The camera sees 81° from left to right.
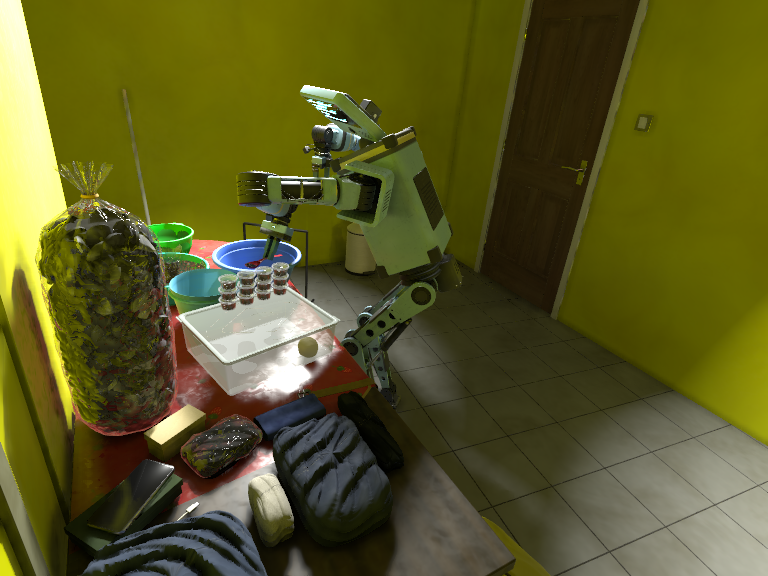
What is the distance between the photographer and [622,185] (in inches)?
103.99

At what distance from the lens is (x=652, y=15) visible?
236.7 centimetres

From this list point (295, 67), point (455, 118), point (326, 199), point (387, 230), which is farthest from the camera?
point (455, 118)

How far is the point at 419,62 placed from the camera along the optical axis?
3409 mm

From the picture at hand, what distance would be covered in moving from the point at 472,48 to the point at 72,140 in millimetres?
2840

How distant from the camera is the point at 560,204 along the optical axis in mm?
3043

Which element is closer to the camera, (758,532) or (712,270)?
(758,532)

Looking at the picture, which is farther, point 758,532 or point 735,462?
point 735,462

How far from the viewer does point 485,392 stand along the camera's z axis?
7.819 ft

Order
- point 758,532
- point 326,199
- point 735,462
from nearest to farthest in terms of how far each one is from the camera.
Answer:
point 326,199 < point 758,532 < point 735,462

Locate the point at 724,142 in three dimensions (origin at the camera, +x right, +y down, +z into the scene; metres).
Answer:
(1.635, -0.699, 2.171)

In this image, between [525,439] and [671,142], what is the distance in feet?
5.649

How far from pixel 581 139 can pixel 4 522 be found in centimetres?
310.4

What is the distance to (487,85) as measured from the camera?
3452 millimetres

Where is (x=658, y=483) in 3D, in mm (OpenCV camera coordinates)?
(1170, 833, 1926)

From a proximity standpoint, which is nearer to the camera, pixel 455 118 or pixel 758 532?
pixel 758 532

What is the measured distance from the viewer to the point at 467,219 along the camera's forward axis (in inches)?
152.74

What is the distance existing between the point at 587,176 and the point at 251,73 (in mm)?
2223

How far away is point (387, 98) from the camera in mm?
3404

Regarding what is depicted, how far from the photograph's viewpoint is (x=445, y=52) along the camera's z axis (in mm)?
3480

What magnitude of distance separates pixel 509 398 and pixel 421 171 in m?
1.325

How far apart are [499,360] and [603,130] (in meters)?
1.498

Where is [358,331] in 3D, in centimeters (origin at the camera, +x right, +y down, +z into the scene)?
(-10.4, 17.7, 183.7)
